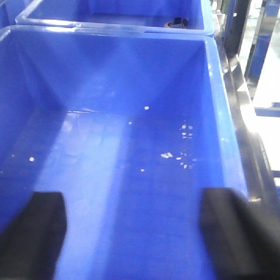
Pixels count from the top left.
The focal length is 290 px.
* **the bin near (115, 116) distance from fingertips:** 0.45 metres
